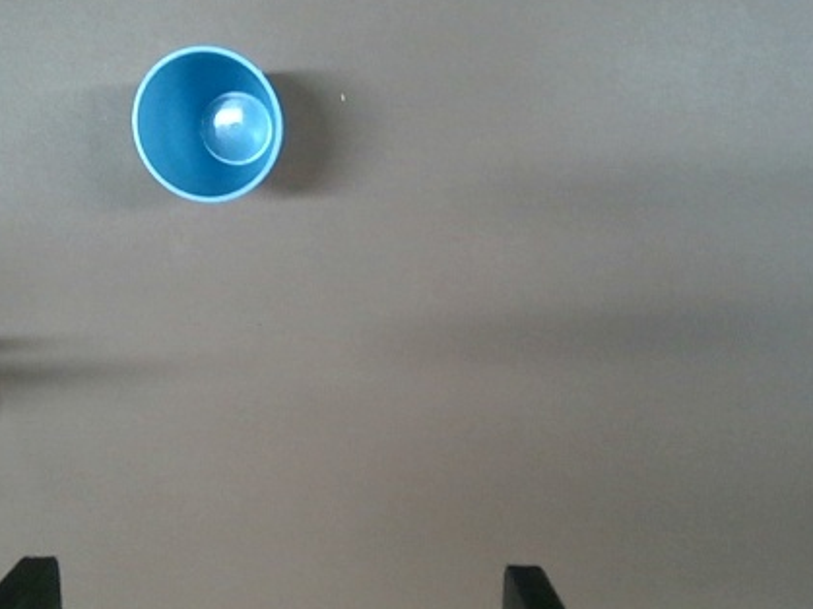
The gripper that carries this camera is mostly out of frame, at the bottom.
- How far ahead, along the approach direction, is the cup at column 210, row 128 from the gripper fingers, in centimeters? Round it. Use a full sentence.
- The remaining forward travel before the fingers are even with the cup at column 210, row 128 is 34 cm.
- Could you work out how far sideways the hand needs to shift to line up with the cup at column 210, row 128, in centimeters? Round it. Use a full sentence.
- The horizontal offset in the image from the tool tip to the cup at column 210, row 128 is 7 cm to the left.
